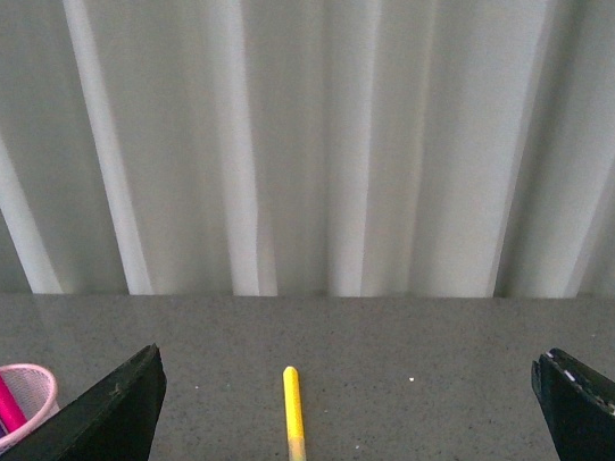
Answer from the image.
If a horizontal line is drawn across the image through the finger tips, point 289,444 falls below it.
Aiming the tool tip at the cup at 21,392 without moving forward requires 10.0 inches left and 8.9 inches down.
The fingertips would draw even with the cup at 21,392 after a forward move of 8.0 inches.
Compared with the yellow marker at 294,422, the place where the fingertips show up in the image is higher.
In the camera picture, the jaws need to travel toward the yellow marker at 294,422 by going down.
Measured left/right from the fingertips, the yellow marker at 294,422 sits 0.7 inches left.
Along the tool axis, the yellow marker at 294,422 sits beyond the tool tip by 8.6 inches.
